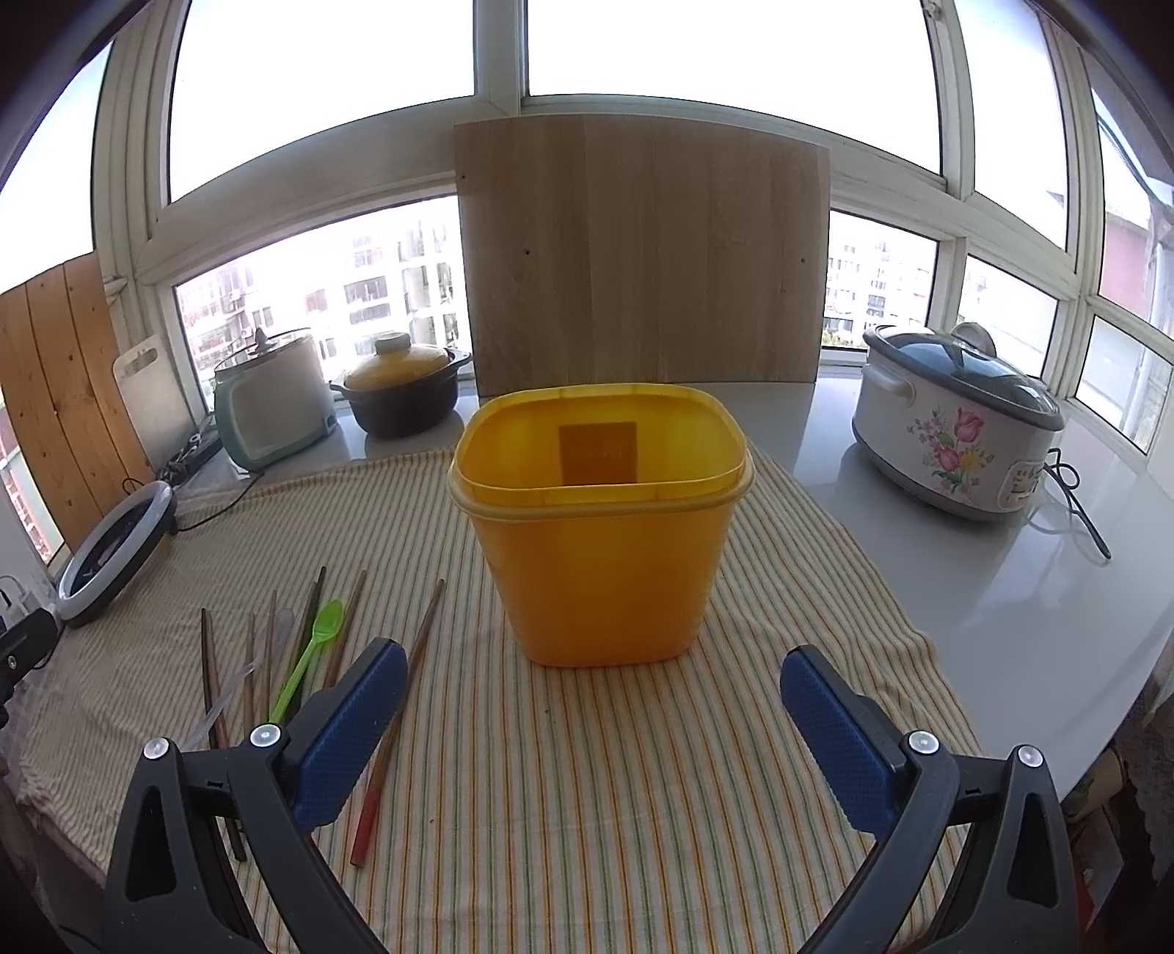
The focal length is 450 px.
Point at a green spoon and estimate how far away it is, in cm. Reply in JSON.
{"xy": [305, 654], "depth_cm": 26.1}
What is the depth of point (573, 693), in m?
0.257
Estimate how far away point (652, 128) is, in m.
0.444
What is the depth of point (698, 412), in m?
0.262
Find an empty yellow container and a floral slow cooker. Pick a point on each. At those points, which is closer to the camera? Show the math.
Empty yellow container: pixel (599, 529), depth ≈ 19.0 cm
Floral slow cooker: pixel (954, 434), depth ≈ 32.3 cm
Compare the depths: 19.0 < 32.3
Closer: empty yellow container
